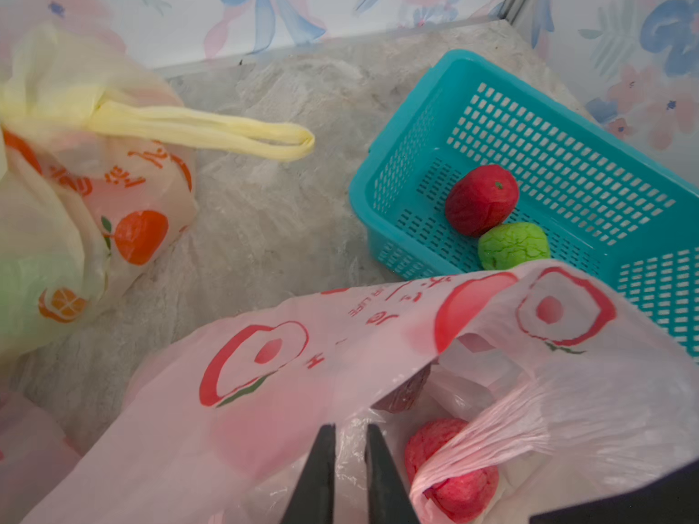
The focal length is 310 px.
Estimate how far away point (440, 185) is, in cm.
39.8
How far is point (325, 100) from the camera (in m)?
0.416
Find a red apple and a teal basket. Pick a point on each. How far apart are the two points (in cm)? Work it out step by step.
Red apple: at (482, 198), depth ≈ 32.6 cm
Teal basket: at (630, 224), depth ≈ 37.5 cm
Difference in the image plane ≈ 20.6 cm
Depth difference = 37.5 - 32.6 = 4.9 cm
Straight-line distance = √(difference in the image plane² + depth difference²) = √(20.6² + 4.9²) = 21.2 cm
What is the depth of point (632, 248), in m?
0.387
